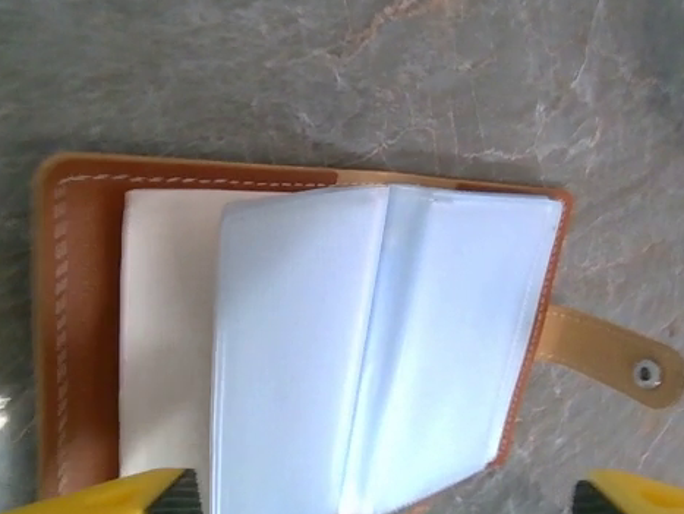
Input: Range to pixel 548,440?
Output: 24.3 cm.
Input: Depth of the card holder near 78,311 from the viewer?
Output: 10.3 cm.
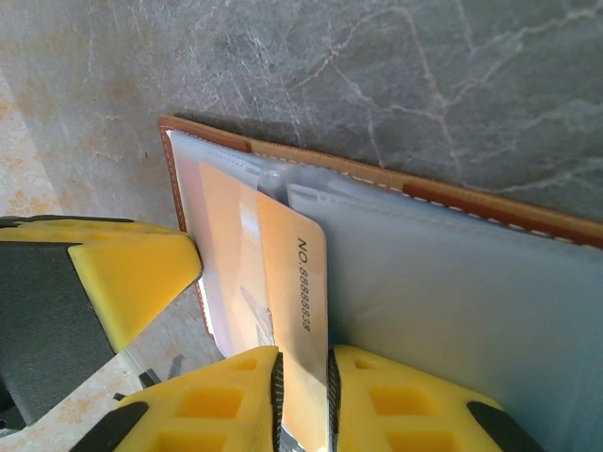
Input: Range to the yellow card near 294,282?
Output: 8.9 cm.
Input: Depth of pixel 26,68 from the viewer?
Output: 30.4 cm.
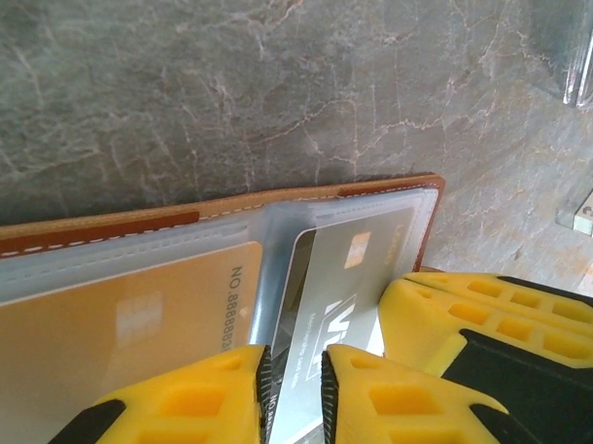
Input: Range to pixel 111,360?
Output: 6.9 cm.
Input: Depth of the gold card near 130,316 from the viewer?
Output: 6.8 cm.
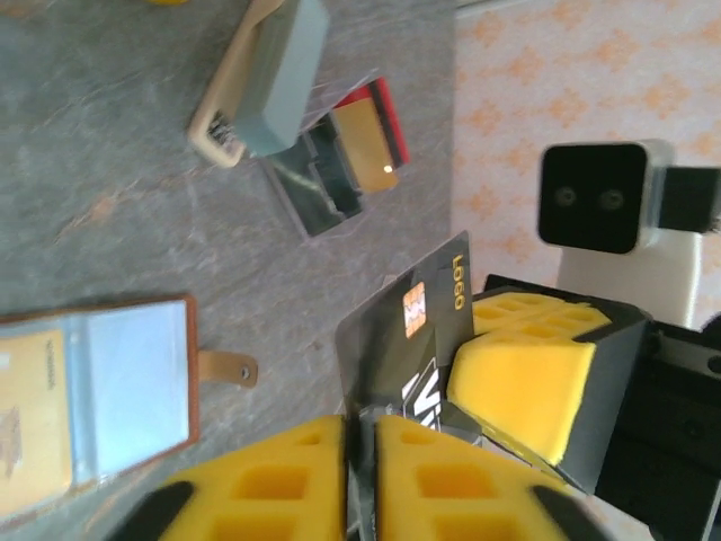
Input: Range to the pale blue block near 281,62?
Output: 28.0 cm.
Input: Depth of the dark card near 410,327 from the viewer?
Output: 9.7 cm.
